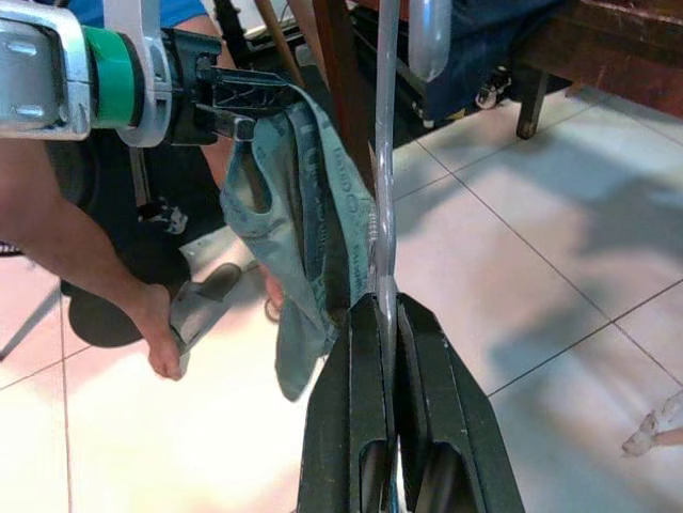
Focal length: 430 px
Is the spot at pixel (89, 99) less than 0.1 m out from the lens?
nope
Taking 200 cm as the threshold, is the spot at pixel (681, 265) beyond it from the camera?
nope
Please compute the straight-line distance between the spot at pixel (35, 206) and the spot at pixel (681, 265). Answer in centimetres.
approximately 117.4 cm
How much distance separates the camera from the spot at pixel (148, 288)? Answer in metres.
approximately 0.866 m
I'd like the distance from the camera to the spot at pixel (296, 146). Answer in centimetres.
approximately 28.2 cm
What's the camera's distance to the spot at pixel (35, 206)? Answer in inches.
approximately 23.2 in
